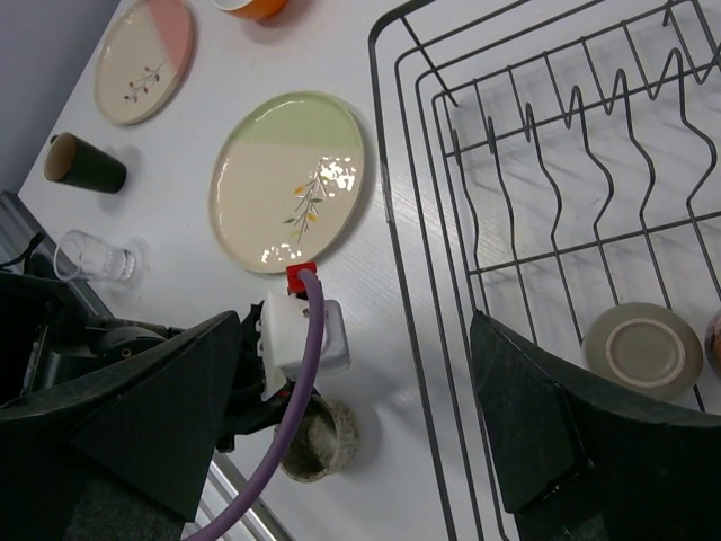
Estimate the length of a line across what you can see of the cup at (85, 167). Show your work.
Actual size ≈ 5.7 cm
Edge pixels: (81, 187), (91, 145)
Size in the image = √((91 − 81)² + (187 − 145)²) = 43 px
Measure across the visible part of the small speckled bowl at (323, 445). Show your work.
Actual size ≈ 7.0 cm
Edge pixels: (307, 481), (343, 405)
Size in the image = √((343 − 307)² + (481 − 405)²) = 84 px
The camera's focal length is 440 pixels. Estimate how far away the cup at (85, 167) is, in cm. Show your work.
Depth = focal length × actual size / size in the image = 440 × 5.7 / 43 = 58.3 cm
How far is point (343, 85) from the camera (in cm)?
48.6
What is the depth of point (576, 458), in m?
0.071
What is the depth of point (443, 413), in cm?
37.3
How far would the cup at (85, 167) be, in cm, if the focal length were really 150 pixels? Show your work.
Depth = focal length × actual size / size in the image = 150 × 5.7 / 43 = 19.9 cm
